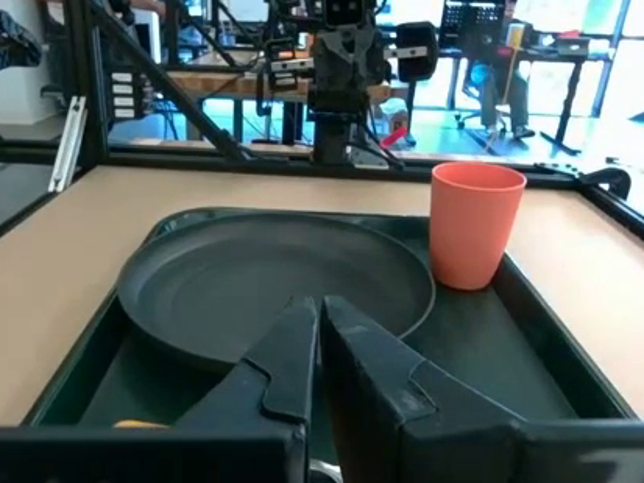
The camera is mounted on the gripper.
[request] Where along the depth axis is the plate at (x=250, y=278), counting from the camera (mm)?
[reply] 463
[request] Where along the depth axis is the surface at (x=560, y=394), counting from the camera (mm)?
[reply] 360
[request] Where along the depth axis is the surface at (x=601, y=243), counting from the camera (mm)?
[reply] 605
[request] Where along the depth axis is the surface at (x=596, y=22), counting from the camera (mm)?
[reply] 4294
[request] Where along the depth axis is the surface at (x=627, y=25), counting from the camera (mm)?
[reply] 4272
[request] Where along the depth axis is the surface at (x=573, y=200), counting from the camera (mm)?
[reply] 737
